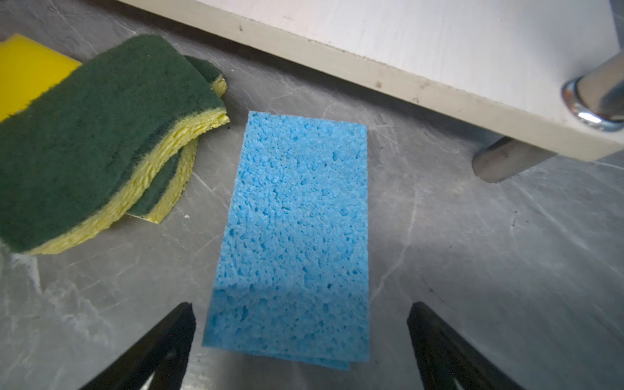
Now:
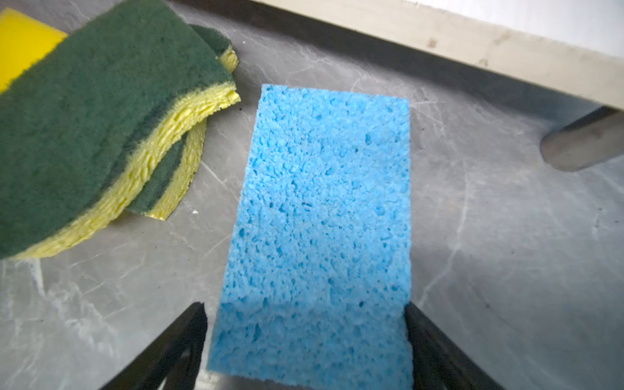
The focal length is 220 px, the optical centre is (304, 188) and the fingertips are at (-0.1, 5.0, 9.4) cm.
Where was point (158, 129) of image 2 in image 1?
[160, 145]
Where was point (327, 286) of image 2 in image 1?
[302, 273]
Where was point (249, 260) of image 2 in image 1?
[237, 254]
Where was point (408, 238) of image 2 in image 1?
[366, 233]
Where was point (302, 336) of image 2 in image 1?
[281, 314]
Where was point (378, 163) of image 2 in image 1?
[342, 175]
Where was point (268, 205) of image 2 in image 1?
[253, 209]
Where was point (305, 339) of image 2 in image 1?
[284, 316]
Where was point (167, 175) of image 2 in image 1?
[164, 183]
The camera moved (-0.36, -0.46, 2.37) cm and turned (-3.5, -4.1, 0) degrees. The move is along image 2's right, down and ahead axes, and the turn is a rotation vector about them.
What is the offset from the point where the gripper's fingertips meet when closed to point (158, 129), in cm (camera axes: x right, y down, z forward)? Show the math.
Match in image 1: (160, 145)
Lens distortion: small
Corrected for the turn = (160, 145) rotated by (3.5, 4.1, 0) degrees = (180, 133)
Disparity in x = 180 − 158 = 22 px
Pixels from centre = 180 − 304 = -124 px
Depth = (focal length × move right − pixels from centre × move ahead) / disparity = (220 × (-0.36) − (-124) × 2.37) / 22 = (-79.2 − (-293.88)) / 22 = 214.68 / 22 = 9.8 cm
Right of the camera = (x − centre x) × depth / focal length = (158 − 304) × 9.8 / 220 = -6.5 cm
Down from the camera = (y − centre y) × depth / focal length = (129 − 188) × 9.8 / 220 = -2.6 cm
From the fingertips = (right, down, depth) − fingertips = (-6.5, -2.6, 9.8) − (-0.1, 5.0, 9.4) = (-6.4, -7.6, 0.4) cm
Is that point where the fingertips would close? no
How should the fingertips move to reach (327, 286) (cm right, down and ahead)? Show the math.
Match in image 1: (302, 273)
Lens distortion: small
Corrected for the turn = (302, 273) rotated by (3.5, 4.1, 0) degrees = (318, 258)
Disparity in y = 258 − 286 = -28 px
Pixels from centre = 258 − 188 = 70 px
Depth = (focal length × move down − pixels from centre × move ahead) / disparity = (220 × (-0.46) − 70 × 2.37) / (-28) = (-101.2 − 165.9) / (-28) = -267.1 / (-28) = 9.5 cm
Right of the camera ≈ 1.0 cm
Down from the camera ≈ 4.0 cm
From the fingertips = (right, down, depth) − fingertips = (1.0, 4.0, 9.5) − (-0.1, 5.0, 9.4) = (1.1, -1.0, 0.1) cm
Is that point where the fingertips would close? maybe
